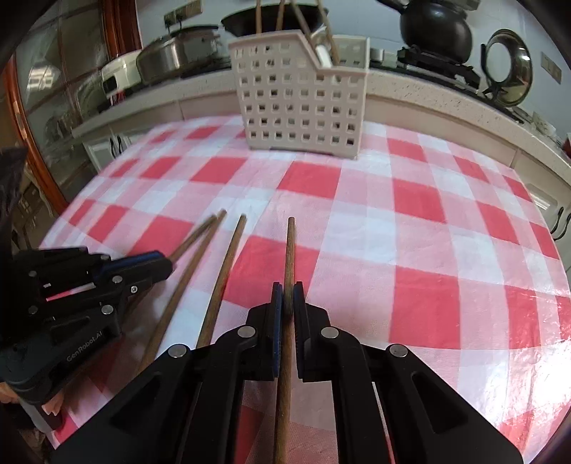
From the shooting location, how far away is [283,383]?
0.10 meters

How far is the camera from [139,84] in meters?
0.64

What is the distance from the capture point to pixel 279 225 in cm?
17.8

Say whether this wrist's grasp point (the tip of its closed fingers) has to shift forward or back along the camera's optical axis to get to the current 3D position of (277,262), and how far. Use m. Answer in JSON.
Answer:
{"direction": "forward", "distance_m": 0.025}

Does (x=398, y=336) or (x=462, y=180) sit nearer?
(x=398, y=336)

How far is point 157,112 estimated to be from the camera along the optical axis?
426 millimetres

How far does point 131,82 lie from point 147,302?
1.09 metres

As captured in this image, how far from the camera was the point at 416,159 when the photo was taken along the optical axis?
0.786 ft

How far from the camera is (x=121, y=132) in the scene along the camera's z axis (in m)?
0.52

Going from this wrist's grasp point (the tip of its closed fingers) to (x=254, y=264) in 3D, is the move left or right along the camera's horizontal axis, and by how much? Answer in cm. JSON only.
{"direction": "left", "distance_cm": 2.4}

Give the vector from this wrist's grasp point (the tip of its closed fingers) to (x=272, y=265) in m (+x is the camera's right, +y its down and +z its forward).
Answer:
(-0.011, -0.016, 0.024)

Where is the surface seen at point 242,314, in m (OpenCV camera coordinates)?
(-0.028, 0.049, 0.130)

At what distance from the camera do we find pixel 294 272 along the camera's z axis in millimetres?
148

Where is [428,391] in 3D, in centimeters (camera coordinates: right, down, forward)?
(4.5, 5.0, 4.6)

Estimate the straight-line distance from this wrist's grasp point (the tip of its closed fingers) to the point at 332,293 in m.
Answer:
0.03

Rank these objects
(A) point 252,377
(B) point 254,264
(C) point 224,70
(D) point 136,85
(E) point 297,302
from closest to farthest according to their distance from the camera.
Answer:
(A) point 252,377, (E) point 297,302, (B) point 254,264, (C) point 224,70, (D) point 136,85

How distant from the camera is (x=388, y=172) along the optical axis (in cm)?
22.0

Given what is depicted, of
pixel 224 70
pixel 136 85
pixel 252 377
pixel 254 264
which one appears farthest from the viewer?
pixel 136 85

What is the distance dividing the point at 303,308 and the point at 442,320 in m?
0.10

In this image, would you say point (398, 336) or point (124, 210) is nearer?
point (398, 336)

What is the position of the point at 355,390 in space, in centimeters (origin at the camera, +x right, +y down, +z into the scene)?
(2.0, 4.4, 5.0)

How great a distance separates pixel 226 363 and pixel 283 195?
6.39 inches

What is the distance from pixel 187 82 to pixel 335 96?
0.34 metres

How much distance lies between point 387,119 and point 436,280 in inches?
11.39

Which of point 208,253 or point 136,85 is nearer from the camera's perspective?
point 208,253

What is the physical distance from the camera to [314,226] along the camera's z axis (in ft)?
0.57

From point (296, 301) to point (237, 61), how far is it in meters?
0.24
